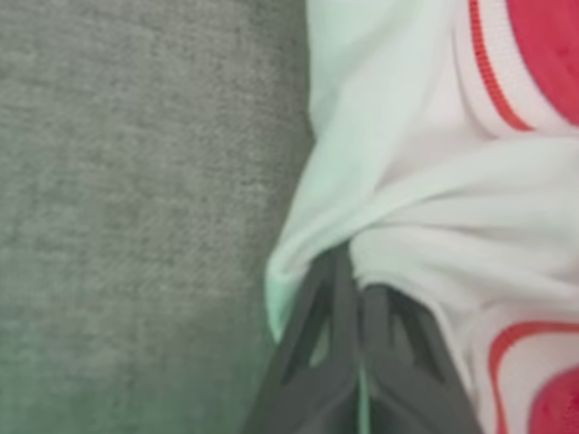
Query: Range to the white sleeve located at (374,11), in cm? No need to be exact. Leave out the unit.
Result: 11
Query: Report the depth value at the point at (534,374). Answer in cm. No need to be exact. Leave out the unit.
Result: 10
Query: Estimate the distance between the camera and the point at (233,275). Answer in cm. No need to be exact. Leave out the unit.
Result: 10
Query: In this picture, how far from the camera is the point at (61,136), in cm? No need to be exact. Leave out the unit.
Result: 10
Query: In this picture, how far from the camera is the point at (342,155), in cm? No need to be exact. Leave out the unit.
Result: 10
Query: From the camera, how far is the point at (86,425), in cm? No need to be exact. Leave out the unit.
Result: 9
